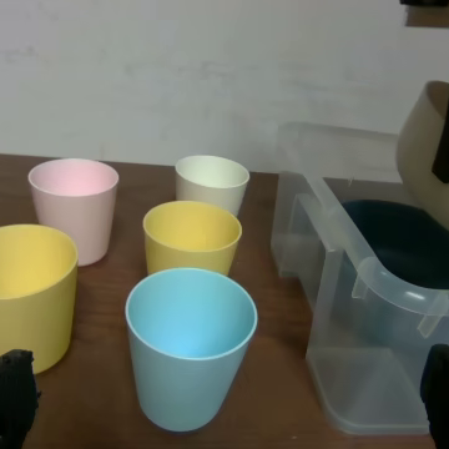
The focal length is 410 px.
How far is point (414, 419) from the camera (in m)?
0.264
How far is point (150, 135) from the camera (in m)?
0.582
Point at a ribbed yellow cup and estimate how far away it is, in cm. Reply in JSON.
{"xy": [11, 267], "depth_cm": 29.2}
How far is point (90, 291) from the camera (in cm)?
35.7
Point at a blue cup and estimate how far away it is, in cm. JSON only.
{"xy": [191, 311], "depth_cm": 27.6}
